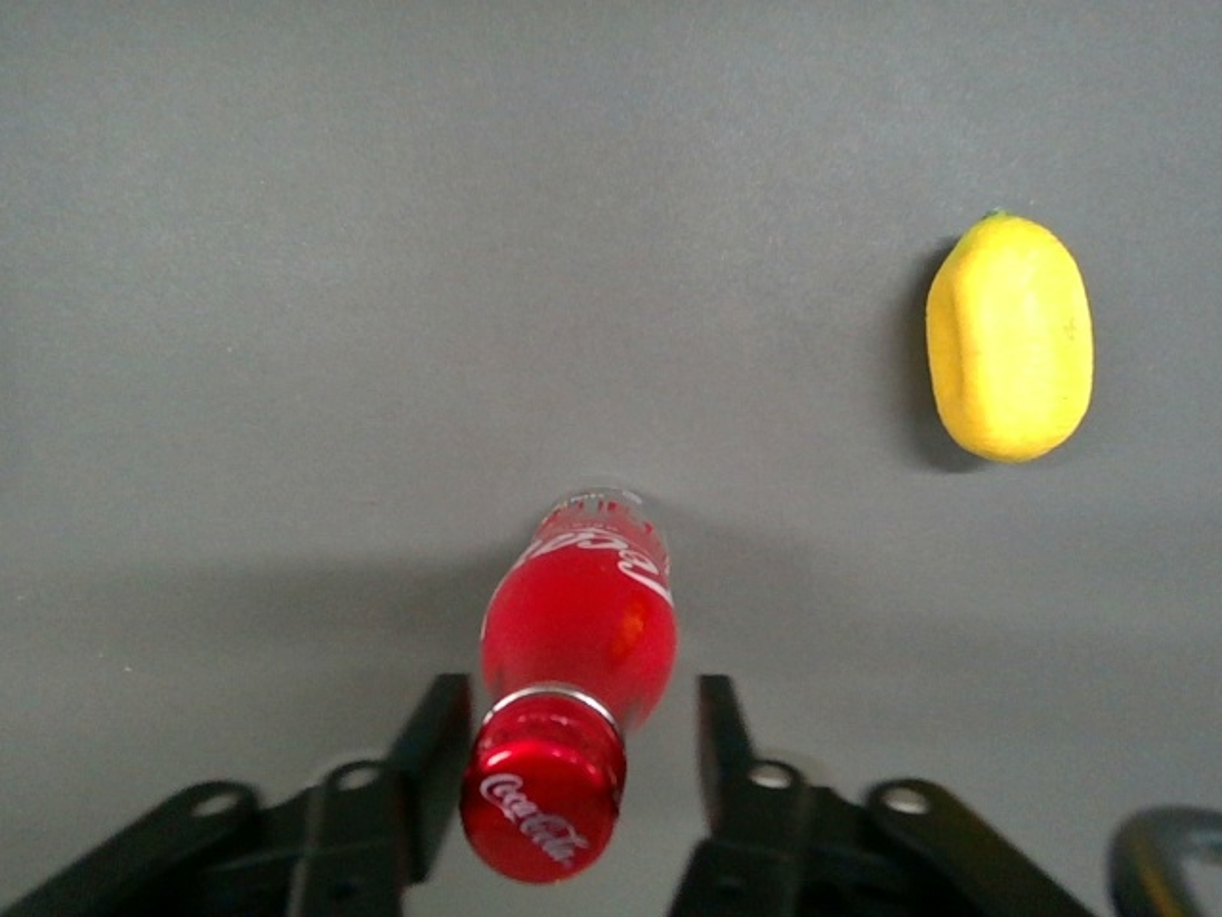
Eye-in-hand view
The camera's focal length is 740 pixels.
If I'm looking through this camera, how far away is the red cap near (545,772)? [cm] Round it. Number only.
12
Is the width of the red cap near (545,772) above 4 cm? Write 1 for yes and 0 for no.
0
